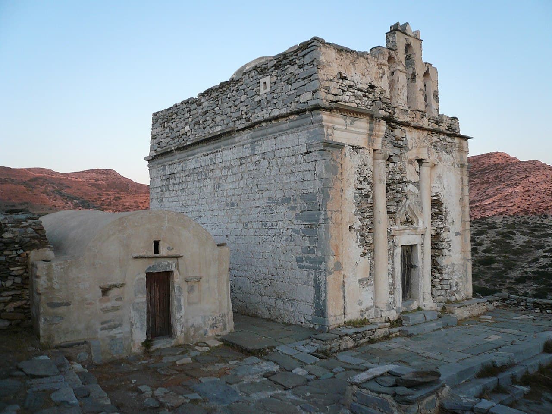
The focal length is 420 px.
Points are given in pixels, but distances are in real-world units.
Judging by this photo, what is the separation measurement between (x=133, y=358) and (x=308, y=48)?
23.5 feet

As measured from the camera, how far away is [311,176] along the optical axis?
30.1ft

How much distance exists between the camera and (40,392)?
16.1ft

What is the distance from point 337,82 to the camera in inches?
369

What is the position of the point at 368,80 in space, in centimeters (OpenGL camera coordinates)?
(221, 301, -1009)

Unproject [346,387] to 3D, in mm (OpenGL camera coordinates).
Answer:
(1068, -2744, -6465)

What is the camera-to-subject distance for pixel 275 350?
795 cm

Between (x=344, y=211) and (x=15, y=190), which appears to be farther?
(x=15, y=190)

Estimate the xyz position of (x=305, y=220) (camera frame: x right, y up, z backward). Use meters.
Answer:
(0.64, -0.30, -9.27)

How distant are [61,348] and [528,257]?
827 inches

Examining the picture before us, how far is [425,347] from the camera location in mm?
8711

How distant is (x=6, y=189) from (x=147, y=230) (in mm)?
24075

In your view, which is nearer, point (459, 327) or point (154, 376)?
point (154, 376)

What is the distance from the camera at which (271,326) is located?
9469 millimetres

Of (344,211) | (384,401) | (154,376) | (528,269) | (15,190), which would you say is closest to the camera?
(384,401)

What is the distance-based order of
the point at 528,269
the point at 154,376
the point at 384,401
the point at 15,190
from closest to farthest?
the point at 384,401
the point at 154,376
the point at 528,269
the point at 15,190

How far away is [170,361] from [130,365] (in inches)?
26.0

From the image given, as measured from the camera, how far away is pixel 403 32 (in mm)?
11641

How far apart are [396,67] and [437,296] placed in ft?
20.8

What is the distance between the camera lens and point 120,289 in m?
7.73

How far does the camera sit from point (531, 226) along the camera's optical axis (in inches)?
998

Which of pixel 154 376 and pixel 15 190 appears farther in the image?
pixel 15 190

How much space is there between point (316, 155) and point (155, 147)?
7.22 metres
